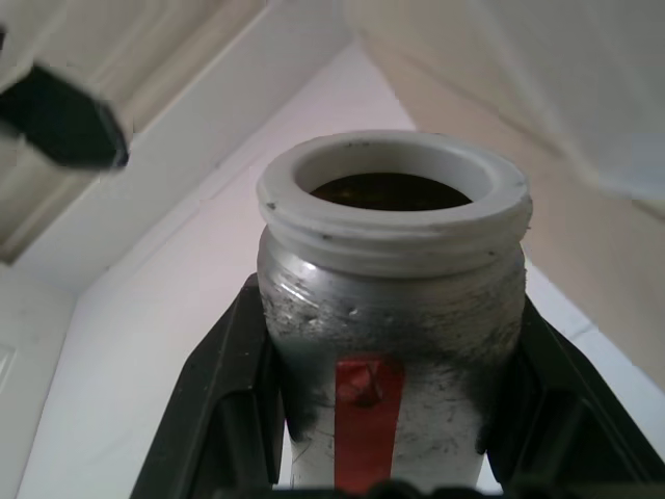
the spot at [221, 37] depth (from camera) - 34 inches
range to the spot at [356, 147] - 3 inches
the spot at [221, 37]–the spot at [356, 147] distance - 36 inches
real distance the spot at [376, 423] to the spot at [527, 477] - 1 inch
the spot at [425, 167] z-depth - 3 inches
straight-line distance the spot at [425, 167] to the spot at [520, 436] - 2 inches
